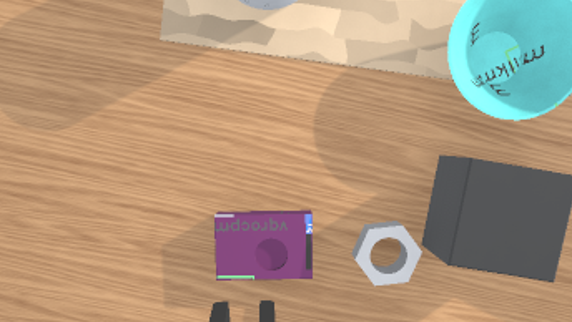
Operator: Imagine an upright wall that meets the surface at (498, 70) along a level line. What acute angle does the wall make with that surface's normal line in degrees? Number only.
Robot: 0
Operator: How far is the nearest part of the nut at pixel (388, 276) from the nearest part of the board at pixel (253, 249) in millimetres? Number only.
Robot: 28
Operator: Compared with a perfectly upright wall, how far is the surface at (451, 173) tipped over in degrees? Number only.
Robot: 0
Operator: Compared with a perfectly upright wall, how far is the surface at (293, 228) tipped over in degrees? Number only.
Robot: 90
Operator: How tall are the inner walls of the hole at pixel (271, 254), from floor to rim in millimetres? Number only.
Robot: 5
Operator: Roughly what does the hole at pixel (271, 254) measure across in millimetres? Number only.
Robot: 22
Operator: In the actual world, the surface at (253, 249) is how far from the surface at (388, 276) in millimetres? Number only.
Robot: 91
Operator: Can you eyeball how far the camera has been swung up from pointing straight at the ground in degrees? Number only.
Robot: 2
